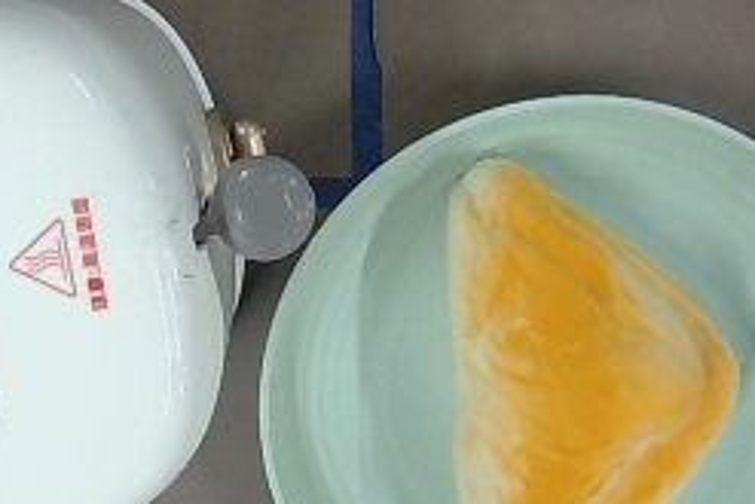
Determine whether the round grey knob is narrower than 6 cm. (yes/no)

Yes.

